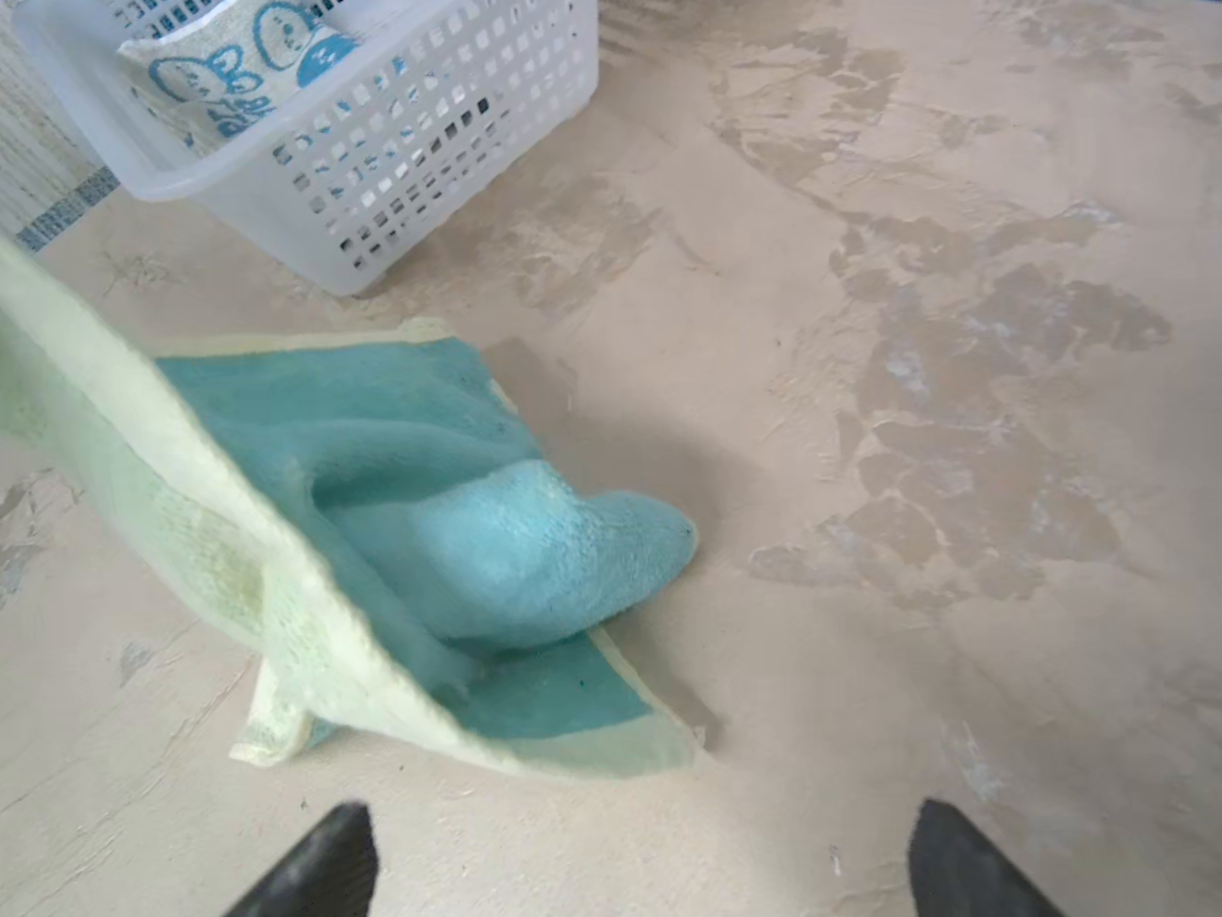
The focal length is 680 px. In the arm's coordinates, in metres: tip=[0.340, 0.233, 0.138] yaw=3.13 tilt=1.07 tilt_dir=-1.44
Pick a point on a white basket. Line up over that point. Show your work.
White basket: pixel (443, 70)
Spot straight below the gripper: (739, 901)
Gap right in the image ≈ -0.100 m
Gap up in the image ≈ 0.304 m
Image right, in the arm's axes = (cos(yaw), sin(yaw)) = (cos(3.13), sin(3.13)) = (-1.000, 0.012)
Image up, in the arm's axes = (-sin(yaw), cos(yaw)) = (-0.012, -1.000)
Move = gap right · image right + gap up · image up = -0.100 · (-1.000, 0.012) + 0.304 · (-0.012, -1.000) = (0.096, -0.305) m
New position = tip + move = (0.340, 0.233) + (0.096, -0.305) = (0.436, -0.072) m
Distance to move = √(0.096² + (-0.305)²) = 0.320 m
Lined up before the move (within 0.02 m)? 0.320 ≥ 0.02, so no
